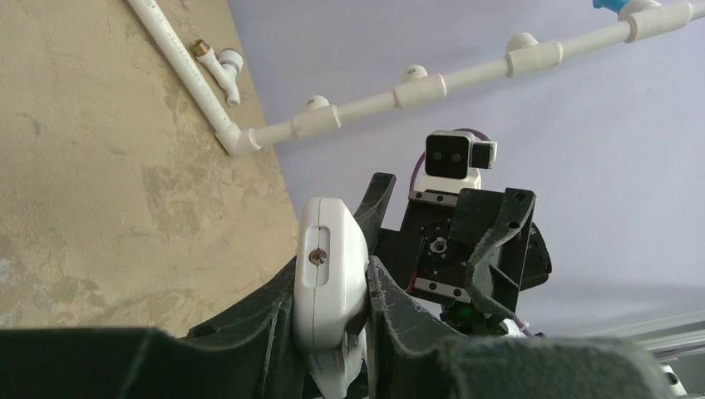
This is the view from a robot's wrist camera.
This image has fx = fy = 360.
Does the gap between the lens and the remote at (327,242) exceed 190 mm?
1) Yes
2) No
2) No
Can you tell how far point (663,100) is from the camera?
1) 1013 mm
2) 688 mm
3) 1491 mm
2) 688 mm
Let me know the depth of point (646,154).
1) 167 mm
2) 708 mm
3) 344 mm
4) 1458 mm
2) 708 mm
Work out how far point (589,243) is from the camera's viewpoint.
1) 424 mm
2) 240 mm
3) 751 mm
3) 751 mm
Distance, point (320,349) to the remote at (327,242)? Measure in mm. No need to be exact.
30 mm
